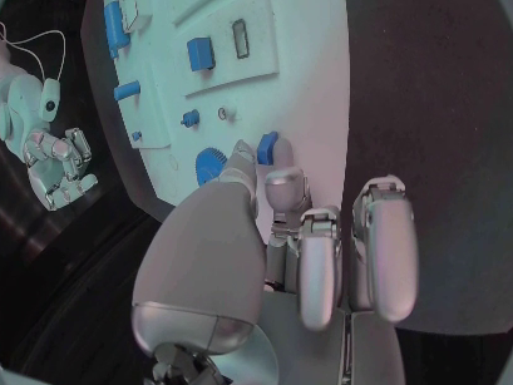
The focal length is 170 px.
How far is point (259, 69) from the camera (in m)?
0.126
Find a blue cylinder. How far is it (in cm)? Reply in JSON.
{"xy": [132, 89], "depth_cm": 18.9}
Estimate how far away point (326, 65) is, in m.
0.107
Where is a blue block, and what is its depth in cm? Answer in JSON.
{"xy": [201, 49], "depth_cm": 12.4}
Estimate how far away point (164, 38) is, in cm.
15.5
